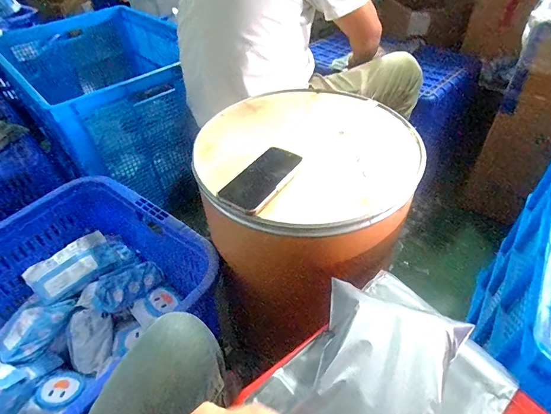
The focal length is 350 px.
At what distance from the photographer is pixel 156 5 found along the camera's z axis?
89.52 inches

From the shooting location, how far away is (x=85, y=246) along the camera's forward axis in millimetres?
922

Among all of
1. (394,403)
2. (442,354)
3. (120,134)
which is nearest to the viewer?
(394,403)

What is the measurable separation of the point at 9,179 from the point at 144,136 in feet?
1.448

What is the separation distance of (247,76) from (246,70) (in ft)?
0.053

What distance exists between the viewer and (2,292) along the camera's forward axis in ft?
2.787

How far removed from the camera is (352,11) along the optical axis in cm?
89.4

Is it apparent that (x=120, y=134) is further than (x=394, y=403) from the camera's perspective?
Yes

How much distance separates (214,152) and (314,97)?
0.988 feet

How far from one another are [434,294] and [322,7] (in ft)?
2.861

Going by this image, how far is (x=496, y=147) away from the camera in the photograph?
42.88 inches

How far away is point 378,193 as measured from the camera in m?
0.527

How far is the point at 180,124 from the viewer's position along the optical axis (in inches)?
48.68

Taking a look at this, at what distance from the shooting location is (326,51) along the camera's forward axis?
1.529 m

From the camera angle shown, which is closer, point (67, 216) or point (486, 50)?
point (67, 216)

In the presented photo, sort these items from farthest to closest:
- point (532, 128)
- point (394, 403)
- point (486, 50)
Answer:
point (486, 50) > point (532, 128) > point (394, 403)

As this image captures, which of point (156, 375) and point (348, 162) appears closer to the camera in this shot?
point (156, 375)

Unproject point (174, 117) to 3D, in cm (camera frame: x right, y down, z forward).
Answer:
(-35.6, -31.6, 121.6)

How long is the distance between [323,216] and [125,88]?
32.49 inches

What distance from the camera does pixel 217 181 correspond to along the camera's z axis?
0.566 meters

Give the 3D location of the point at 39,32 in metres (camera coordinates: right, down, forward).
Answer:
(-1.136, -0.841, 1.664)

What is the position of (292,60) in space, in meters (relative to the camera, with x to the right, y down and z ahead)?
(0.046, -0.399, 0.940)

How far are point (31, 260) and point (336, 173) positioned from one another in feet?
2.648
